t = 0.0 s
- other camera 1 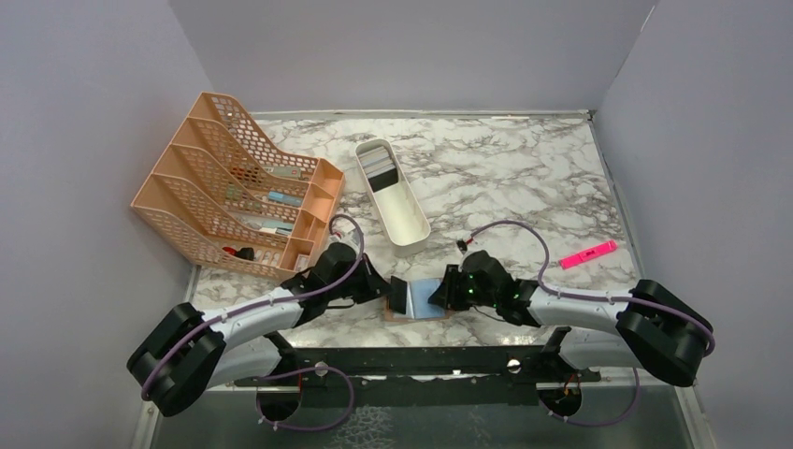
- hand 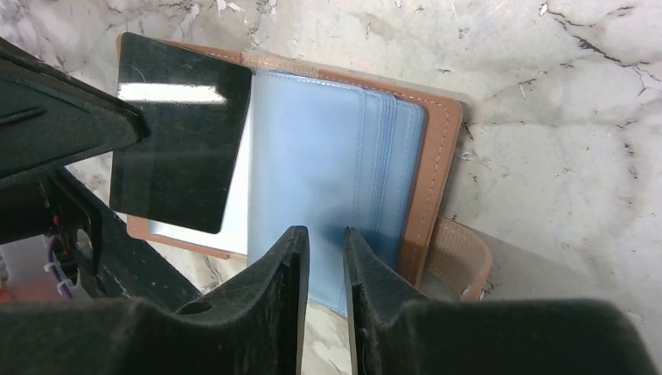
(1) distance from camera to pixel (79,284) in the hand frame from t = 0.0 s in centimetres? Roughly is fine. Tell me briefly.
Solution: Depth: 40 centimeters.
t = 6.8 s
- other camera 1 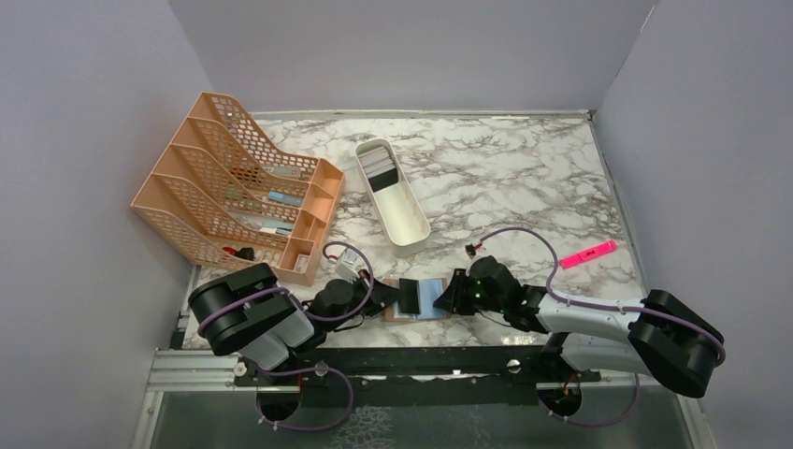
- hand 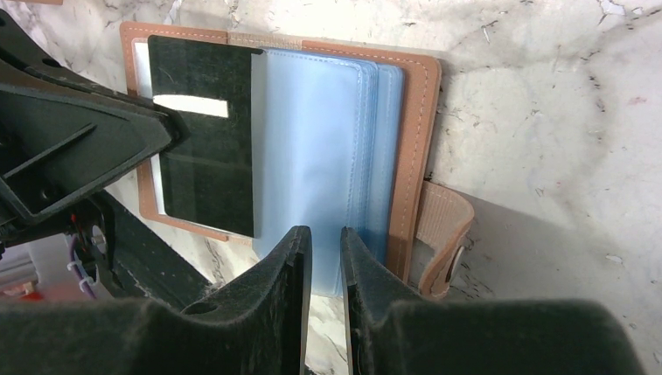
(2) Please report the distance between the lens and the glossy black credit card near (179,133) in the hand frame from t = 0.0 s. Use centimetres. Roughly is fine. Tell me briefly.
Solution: About 17 centimeters from the camera.
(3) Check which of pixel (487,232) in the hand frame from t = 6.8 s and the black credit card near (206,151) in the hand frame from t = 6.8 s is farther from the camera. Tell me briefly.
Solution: The black credit card near (206,151) in the hand frame from t = 6.8 s is deeper.
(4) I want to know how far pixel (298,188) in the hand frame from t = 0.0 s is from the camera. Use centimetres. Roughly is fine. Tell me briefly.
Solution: 16 centimeters, roughly.
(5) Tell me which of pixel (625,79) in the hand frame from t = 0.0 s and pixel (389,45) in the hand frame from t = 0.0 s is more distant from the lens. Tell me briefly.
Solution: Pixel (389,45) in the hand frame from t = 0.0 s is further away.
